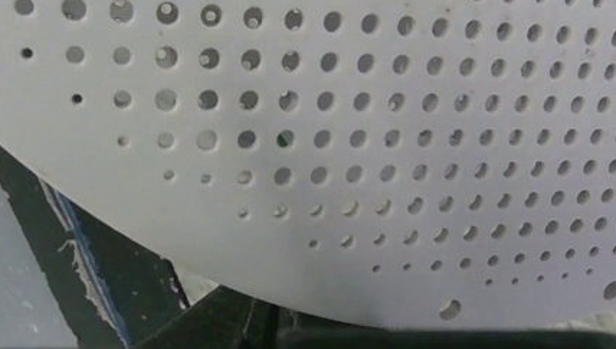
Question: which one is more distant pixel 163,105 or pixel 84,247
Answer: pixel 84,247

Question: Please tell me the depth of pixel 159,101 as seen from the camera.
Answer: 6.6 centimetres

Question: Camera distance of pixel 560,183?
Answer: 8.7 centimetres

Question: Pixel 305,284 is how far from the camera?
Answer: 8.2 centimetres

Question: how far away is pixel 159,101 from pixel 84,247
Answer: 33.6 centimetres

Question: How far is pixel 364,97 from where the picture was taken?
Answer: 7.4 centimetres

